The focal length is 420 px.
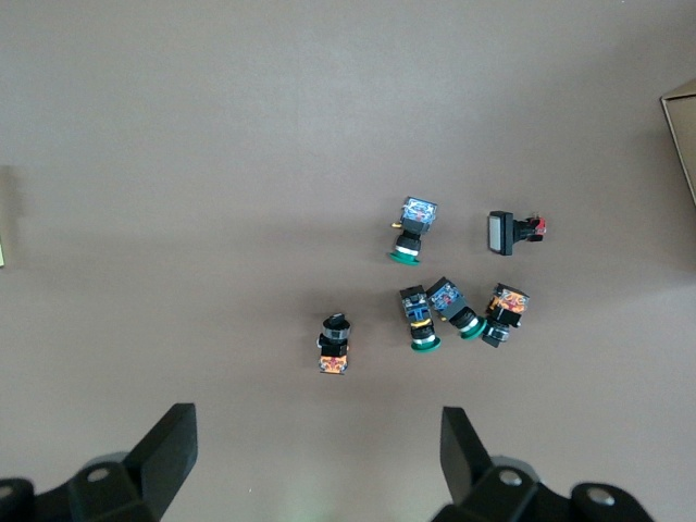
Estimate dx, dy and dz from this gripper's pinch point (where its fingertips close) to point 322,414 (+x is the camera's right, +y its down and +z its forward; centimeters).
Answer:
(-2.9, 15.3, 42.5)

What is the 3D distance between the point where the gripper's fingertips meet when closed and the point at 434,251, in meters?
0.389

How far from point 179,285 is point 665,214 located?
0.615 meters

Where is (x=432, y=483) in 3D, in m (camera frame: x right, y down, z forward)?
(0.120, 0.324, 0.614)

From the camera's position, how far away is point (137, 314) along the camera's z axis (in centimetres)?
55.5

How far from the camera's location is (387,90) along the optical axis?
0.482 meters

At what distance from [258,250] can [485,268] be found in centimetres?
28.8

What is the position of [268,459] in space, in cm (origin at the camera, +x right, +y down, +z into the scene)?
(-12.0, 28.6, 60.8)

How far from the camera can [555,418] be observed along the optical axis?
584mm

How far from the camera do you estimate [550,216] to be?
51.5cm

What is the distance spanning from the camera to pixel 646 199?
0.508 m

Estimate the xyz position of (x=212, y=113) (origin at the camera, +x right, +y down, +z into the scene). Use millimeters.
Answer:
(-162, -175, 490)

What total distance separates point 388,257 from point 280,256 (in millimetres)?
137

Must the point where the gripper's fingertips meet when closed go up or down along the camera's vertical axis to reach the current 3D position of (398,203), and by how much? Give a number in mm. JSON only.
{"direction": "up", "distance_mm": 131}

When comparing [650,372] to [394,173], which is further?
[650,372]

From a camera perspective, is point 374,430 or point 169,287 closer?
point 169,287

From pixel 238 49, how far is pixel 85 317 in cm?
39.7

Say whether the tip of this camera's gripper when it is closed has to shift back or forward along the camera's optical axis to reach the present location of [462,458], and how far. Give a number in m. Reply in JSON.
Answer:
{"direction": "back", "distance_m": 0.046}

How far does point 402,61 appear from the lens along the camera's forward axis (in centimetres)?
47.4

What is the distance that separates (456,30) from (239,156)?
0.933ft

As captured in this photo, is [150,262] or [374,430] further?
[374,430]

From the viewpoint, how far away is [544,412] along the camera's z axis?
58.2 centimetres

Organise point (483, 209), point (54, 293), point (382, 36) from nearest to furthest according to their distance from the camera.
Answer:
point (382, 36)
point (483, 209)
point (54, 293)

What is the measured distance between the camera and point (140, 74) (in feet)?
1.576

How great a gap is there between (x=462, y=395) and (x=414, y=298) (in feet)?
0.562

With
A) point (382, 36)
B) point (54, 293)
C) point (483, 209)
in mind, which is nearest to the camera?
point (382, 36)

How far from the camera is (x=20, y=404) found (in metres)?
0.591
